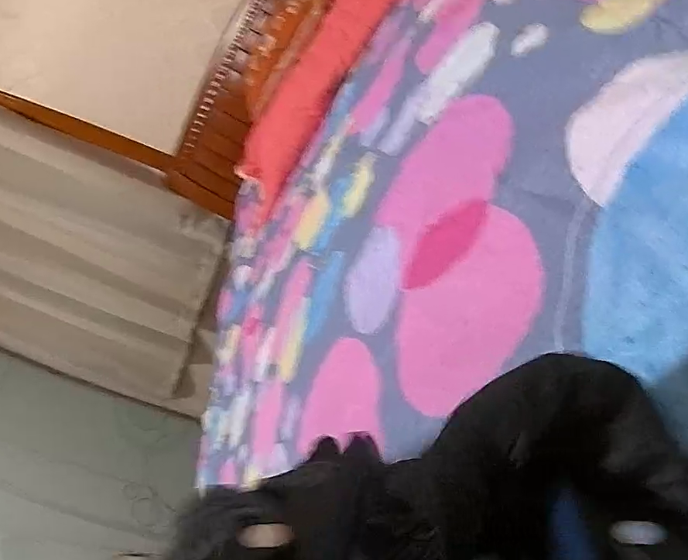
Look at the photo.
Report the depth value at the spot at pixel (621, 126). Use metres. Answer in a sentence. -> The camera is 0.168 meters from the spot at pixel (621, 126).
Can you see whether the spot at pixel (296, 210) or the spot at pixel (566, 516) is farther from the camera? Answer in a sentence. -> The spot at pixel (296, 210) is the farther one.
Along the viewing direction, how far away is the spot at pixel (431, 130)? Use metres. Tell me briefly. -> Roughly 0.357 meters.
